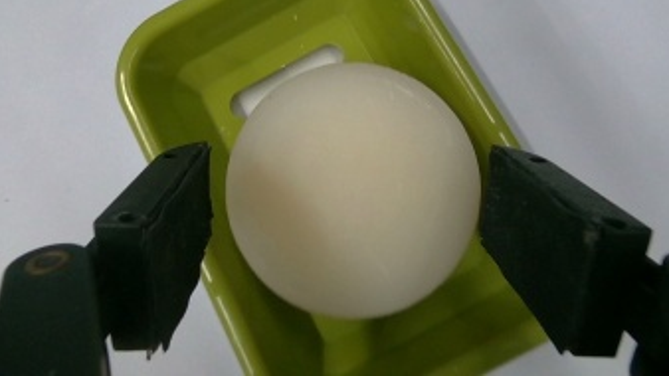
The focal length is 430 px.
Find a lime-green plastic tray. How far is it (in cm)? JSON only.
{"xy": [181, 50], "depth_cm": 13.6}
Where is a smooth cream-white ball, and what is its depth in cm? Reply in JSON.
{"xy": [353, 187], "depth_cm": 10.5}
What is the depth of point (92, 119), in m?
0.17
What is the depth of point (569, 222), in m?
0.07
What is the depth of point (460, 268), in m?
0.13
